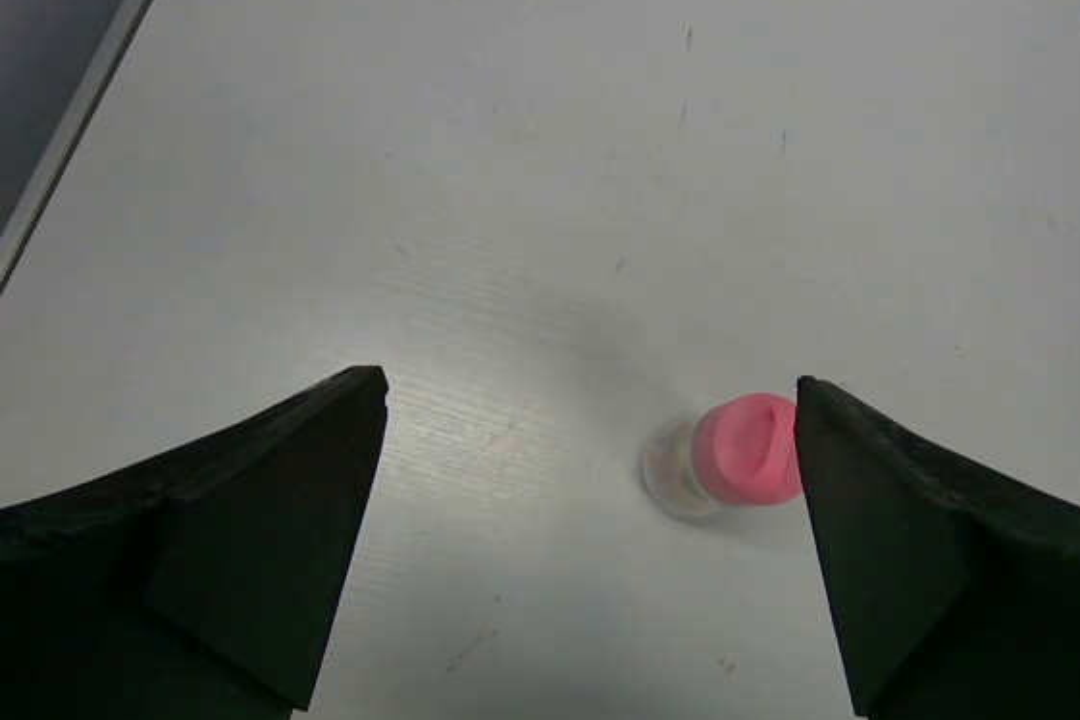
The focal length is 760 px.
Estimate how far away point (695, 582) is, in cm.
38.0
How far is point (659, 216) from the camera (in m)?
0.43
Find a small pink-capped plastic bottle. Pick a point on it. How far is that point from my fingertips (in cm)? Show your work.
Where the fingertips would meet: at (585, 390), depth: about 14.9 cm
Small pink-capped plastic bottle: at (734, 457), depth: about 27.2 cm
Ahead = object depth - fingertip depth = 27.2 - 14.9 = 12.3 cm
Right of the fingertips: about 4.9 cm
Down from the fingertips: about 3.8 cm
Distance = sqrt(ahead^2 + right^2 + down^2) = sqrt(12.3^2 + 4.9^2 + 3.8^2) = 13.8 cm
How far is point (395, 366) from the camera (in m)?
0.38
